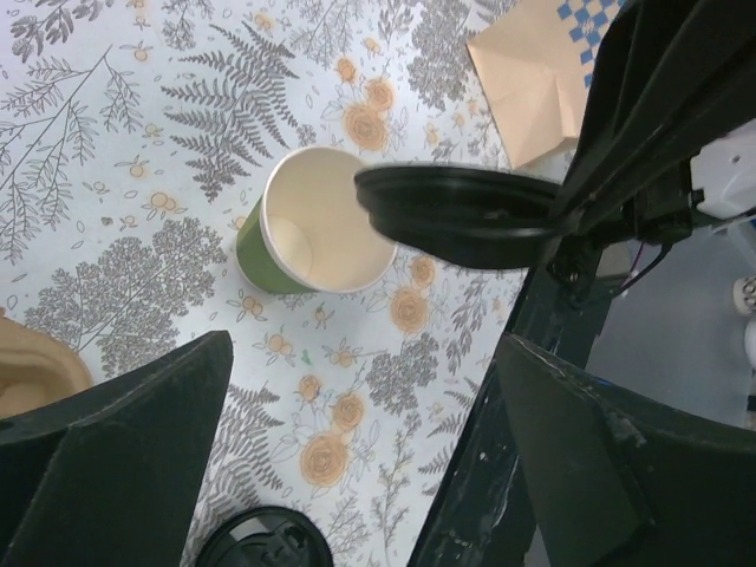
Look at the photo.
| remaining end effector advance to the cup at <308, 239> | 190 millimetres |
| measured depth of the round black lid at <272, 536> | 312 millimetres |
| the cup at <308, 239> horizontal offset from tool tip | Left 48 millimetres |
| lateral correction for the round black lid at <272, 536> | Left |
